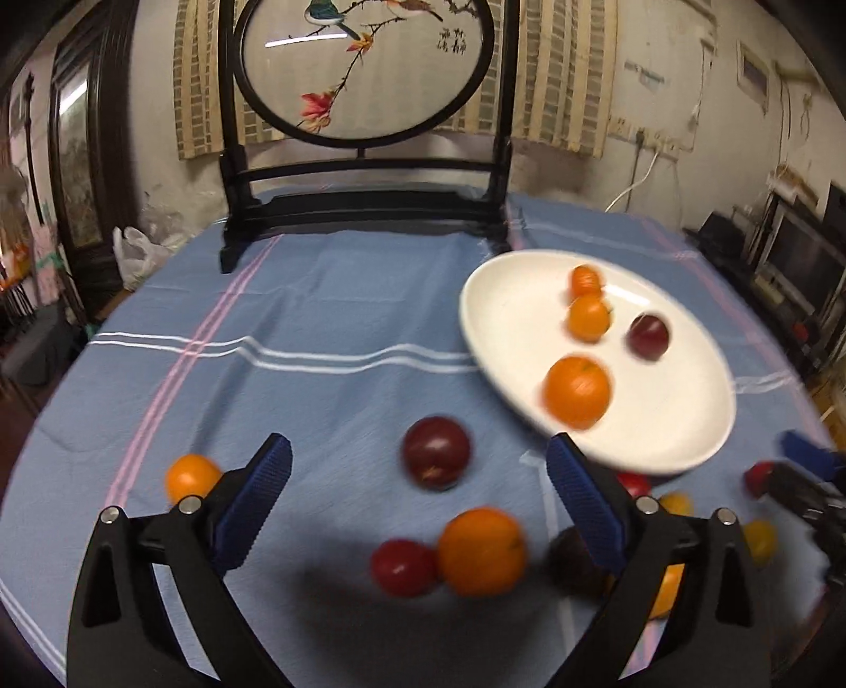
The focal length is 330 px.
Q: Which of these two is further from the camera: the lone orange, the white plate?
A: the white plate
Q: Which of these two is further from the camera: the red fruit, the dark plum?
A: the dark plum
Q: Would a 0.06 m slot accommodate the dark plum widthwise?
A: yep
